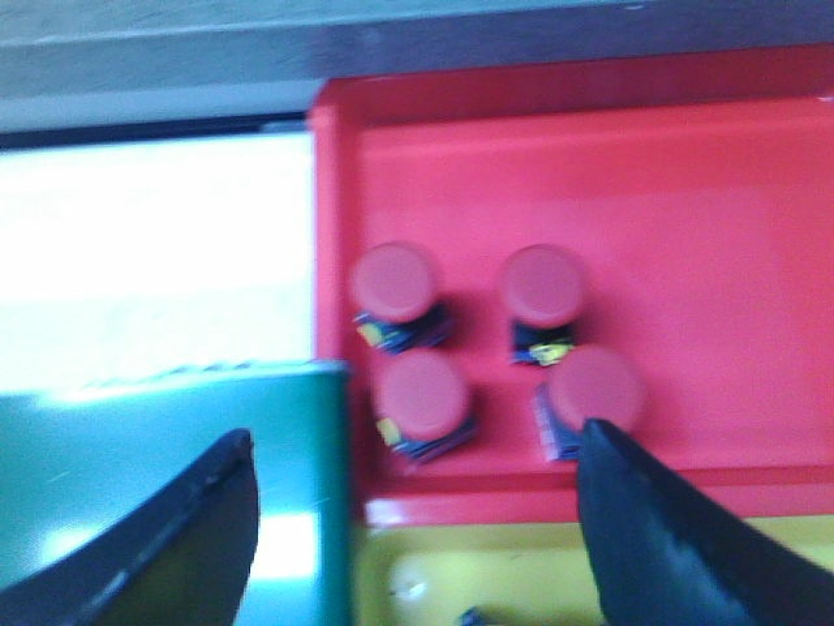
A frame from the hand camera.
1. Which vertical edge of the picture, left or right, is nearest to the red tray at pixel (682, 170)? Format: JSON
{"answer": "right"}
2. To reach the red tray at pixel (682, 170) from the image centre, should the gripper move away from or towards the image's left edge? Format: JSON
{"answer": "away from"}
